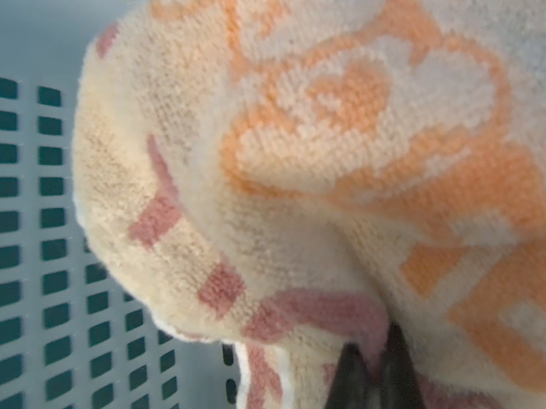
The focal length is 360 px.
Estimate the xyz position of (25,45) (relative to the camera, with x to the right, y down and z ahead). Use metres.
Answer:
(-0.079, -0.050, 0.135)

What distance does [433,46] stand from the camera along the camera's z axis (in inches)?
2.45

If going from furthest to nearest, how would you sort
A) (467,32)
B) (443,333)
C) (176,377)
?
(176,377), (443,333), (467,32)

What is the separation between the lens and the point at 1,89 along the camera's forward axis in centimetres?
13.1

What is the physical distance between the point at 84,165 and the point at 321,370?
0.08 metres

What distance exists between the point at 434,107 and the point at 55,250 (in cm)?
13.1

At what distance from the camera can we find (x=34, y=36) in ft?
0.45

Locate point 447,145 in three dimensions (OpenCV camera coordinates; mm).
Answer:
(32, -10, 61)

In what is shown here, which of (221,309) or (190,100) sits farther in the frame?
(221,309)

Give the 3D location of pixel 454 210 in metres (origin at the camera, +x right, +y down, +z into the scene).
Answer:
(0.035, 0.001, 0.065)

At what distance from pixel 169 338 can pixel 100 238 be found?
7.7 cm

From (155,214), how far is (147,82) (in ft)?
0.10

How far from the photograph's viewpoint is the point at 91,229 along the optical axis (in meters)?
0.11

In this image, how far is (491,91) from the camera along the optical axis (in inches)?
2.31

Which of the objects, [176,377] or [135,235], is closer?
[135,235]

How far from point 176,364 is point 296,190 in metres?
0.13

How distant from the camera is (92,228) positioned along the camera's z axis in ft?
0.37

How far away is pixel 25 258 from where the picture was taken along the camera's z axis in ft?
0.44

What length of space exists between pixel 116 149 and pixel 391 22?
74mm

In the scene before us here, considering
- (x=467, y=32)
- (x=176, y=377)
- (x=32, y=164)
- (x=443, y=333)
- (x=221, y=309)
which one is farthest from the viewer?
(x=176, y=377)

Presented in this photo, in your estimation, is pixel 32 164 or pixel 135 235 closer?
pixel 135 235

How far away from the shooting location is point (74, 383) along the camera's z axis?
146 mm

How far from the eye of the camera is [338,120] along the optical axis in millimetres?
66
